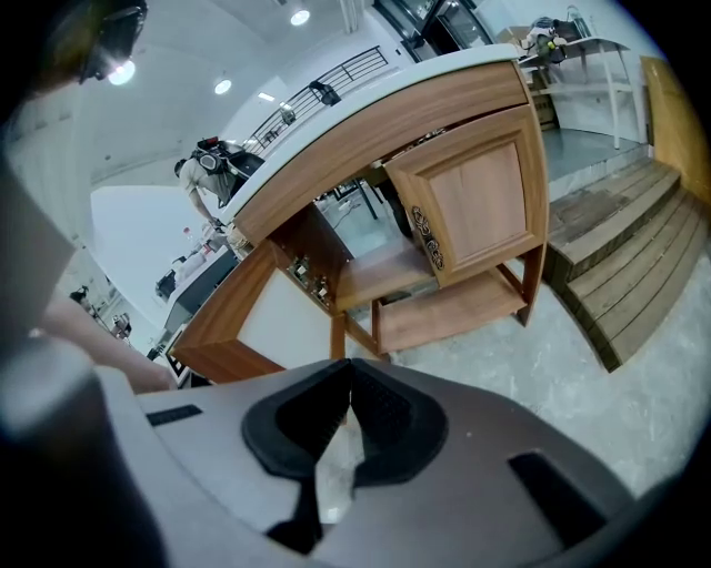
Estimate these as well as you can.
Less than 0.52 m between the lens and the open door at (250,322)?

Yes.

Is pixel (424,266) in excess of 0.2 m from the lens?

Yes.

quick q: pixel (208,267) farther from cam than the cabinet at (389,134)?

Yes.

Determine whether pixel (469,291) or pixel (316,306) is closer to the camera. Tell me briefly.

Comparing pixel (469,291) with pixel (316,306), the nearer to the camera is pixel (316,306).

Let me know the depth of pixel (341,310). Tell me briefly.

From where the picture was taken, pixel (341,310) is about 0.450 m away.

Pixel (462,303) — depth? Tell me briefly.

The distance between the lens and pixel (462,303) is 0.555 m.

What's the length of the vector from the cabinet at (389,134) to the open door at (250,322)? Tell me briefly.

From the cabinet at (389,134) to the open door at (250,322) it is 0.339 m.

